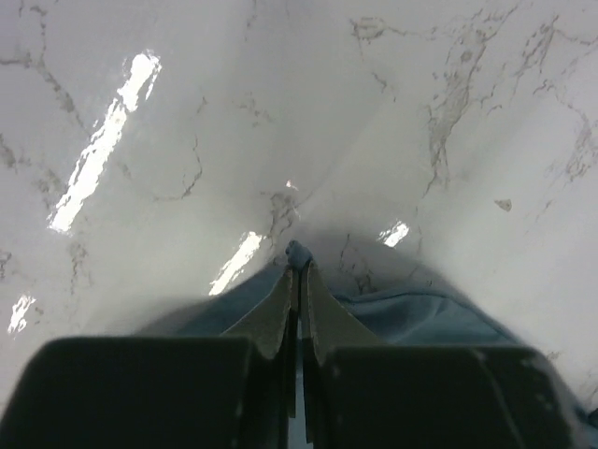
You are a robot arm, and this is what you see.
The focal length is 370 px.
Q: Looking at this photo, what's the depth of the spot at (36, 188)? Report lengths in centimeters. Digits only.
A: 13.1
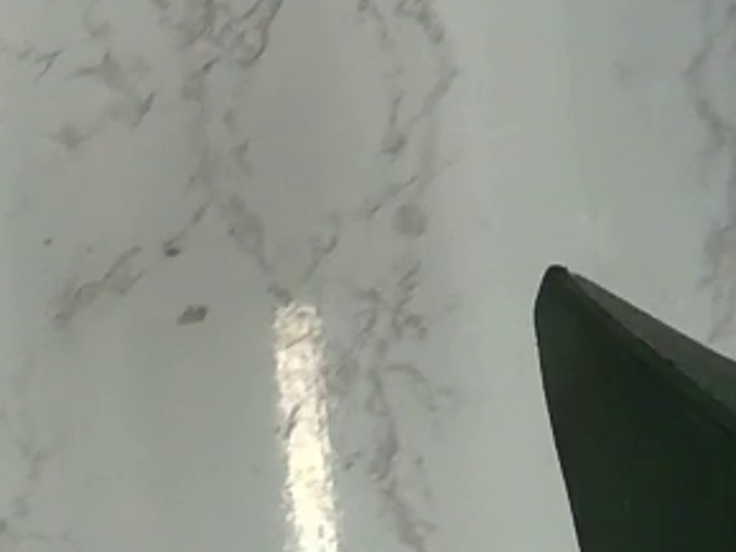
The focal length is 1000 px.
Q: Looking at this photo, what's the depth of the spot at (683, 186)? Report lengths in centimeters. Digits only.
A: 43.8
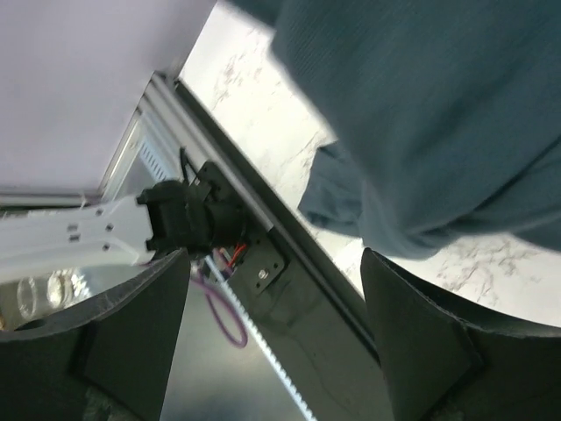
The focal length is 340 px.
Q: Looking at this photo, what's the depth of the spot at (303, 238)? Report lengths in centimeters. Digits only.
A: 42.0
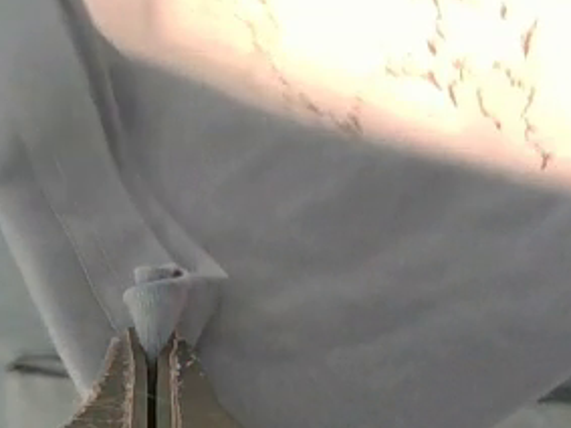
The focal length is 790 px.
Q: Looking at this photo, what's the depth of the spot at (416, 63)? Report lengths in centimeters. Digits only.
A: 23.7
